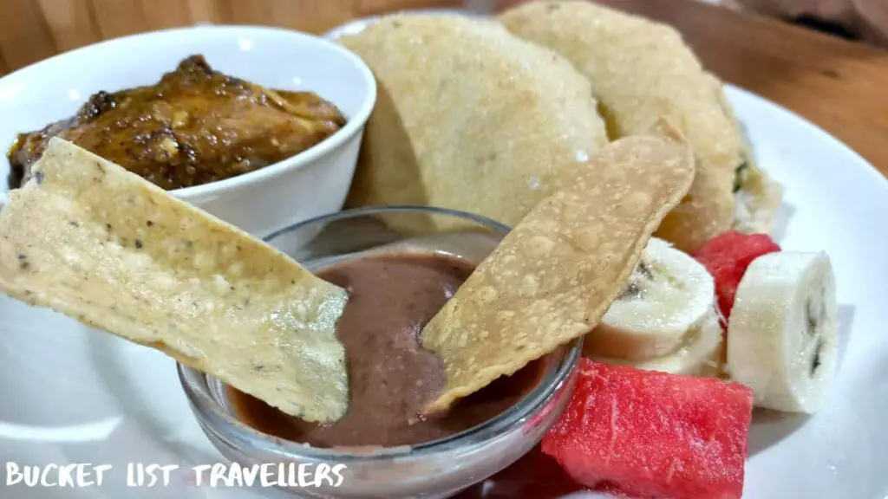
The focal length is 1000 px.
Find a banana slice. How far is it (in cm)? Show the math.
Location: (784, 331)
Edge pixels: (780, 409), (789, 253)
Span in pixels = √((789 − 780)² + (409 − 253)²) = 156 px
True span ≈ 3.4 cm
Depth = focal length × true span / span in pixels = 1000 × 3.4 / 156 = 21.8 cm
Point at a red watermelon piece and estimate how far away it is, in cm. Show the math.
Location: (732, 262)
Edge pixels: (718, 308), (749, 234)
Span in pixels = √((749 − 718)² + (308 − 234)²) = 80 px
True span ≈ 2.0 cm
Depth = focal length × true span / span in pixels = 1000 × 2.0 / 80 = 25.0 cm
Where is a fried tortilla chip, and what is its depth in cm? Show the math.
Location: (558, 265)
Edge pixels: (428, 406), (678, 143)
Span in pixels = √((678 − 428)² + (406 − 143)²) = 363 px
True span ≈ 7.5 cm
Depth = focal length × true span / span in pixels = 1000 × 7.5 / 363 = 20.7 cm
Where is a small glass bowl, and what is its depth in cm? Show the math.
Location: (416, 459)
Edge pixels: (238, 463), (506, 232)
Span in pixels = √((506 − 238)² + (463 − 232)²) = 354 px
True span ≈ 6.8 cm
Depth = focal length × true span / span in pixels = 1000 × 6.8 / 354 = 19.2 cm
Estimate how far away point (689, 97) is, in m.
0.27
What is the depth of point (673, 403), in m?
0.20
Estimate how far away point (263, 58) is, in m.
0.30
